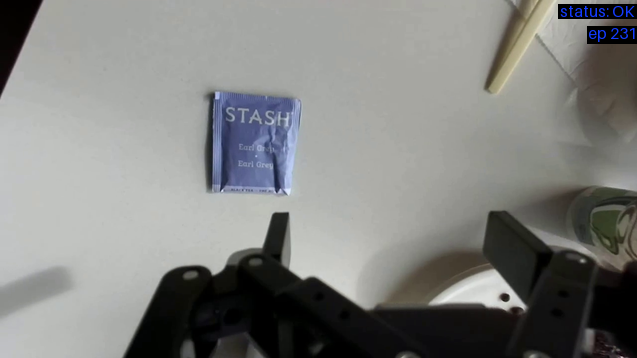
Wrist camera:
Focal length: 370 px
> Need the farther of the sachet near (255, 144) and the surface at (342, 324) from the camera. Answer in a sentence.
Measured from the camera, the farther of the sachet near (255, 144) and the surface at (342, 324) is the sachet near (255, 144).
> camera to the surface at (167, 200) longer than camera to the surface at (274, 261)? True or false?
True
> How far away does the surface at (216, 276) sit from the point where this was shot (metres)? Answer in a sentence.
From the viewpoint of this photo, the surface at (216, 276) is 0.116 m away.
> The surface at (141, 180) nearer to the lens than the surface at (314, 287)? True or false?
False
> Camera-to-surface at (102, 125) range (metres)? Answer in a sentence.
The distance from the camera to the surface at (102, 125) is 0.265 m.
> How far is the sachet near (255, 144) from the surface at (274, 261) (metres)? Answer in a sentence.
Between the sachet near (255, 144) and the surface at (274, 261), the distance is 0.176 m.
